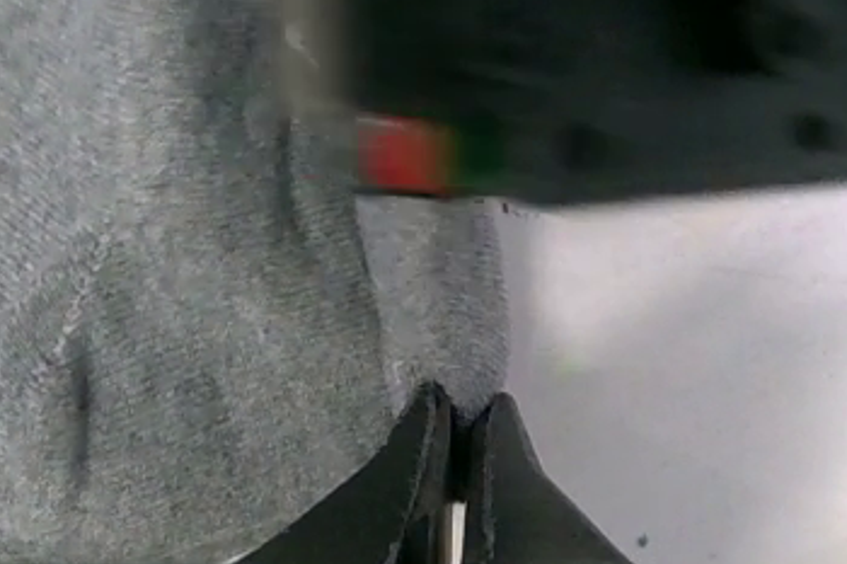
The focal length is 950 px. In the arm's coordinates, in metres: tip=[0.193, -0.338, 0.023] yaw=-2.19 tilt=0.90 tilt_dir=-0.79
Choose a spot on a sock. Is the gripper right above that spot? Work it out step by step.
Sock: at (27, 197)
Where the gripper would land: (459, 400)
Error right in the image ≈ -0.069 m
Error up in the image ≈ 0.033 m
Image right, in the arm's axes = (cos(yaw), sin(yaw)) = (cos(-2.19), sin(-2.19)) = (-0.580, -0.814)
Image up, in the arm's axes = (-sin(yaw), cos(yaw)) = (0.814, -0.580)
Move = error right * image right + error up * image up = -0.069 * (-0.580, -0.814) + 0.033 * (0.814, -0.580) = (0.067, 0.037) m
Target = tip + move = (0.193, -0.338) + (0.067, 0.037) = (0.260, -0.301) m
Distance to move = sqrt(0.067^2 + 0.037^2) = 0.077 m
Lined up (within 0.02 m)? 0.077 >= 0.02, so no
